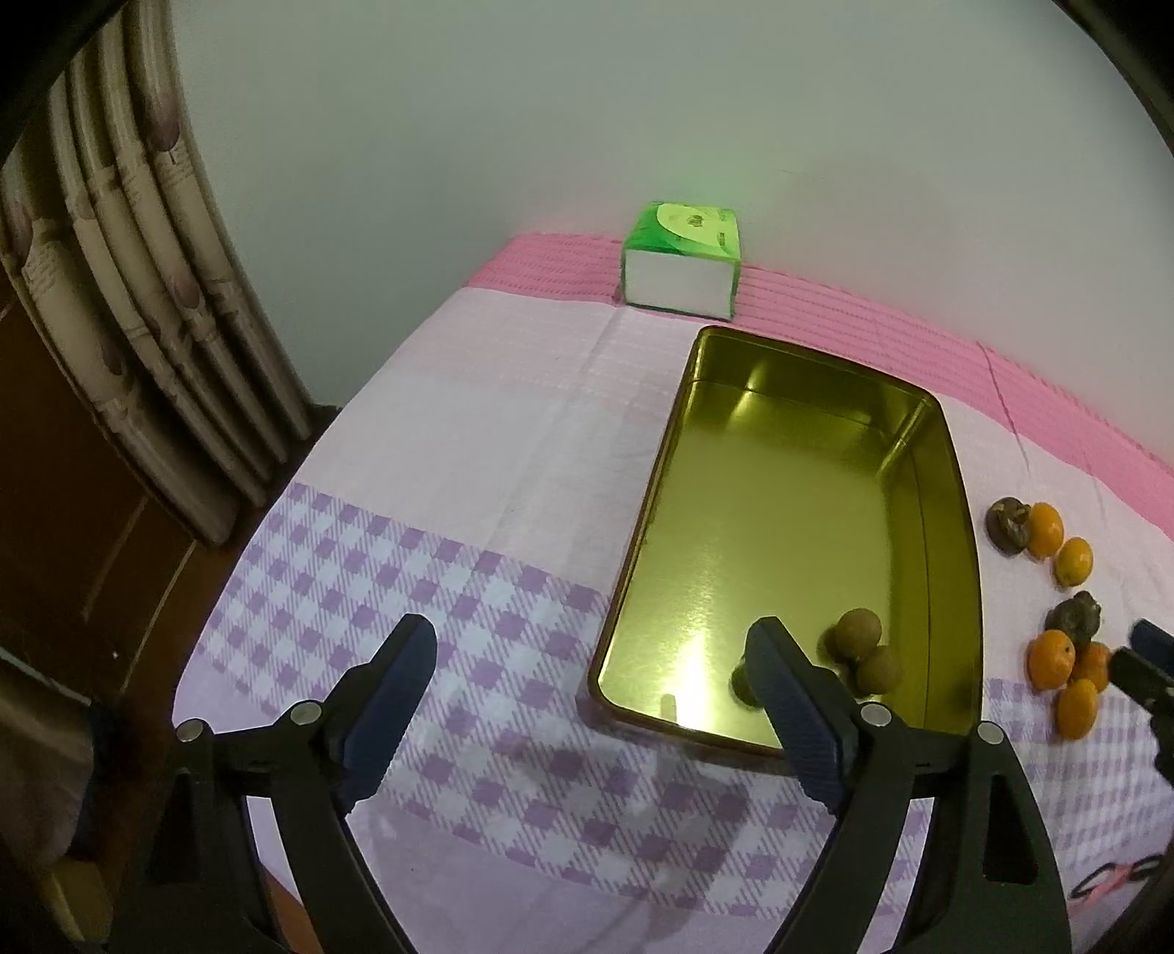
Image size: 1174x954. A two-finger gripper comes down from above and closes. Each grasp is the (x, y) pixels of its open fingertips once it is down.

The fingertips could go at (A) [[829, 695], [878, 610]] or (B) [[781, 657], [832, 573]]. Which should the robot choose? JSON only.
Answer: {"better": "A", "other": "misses"}

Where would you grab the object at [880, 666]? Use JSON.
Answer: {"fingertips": [[828, 677], [888, 638]]}

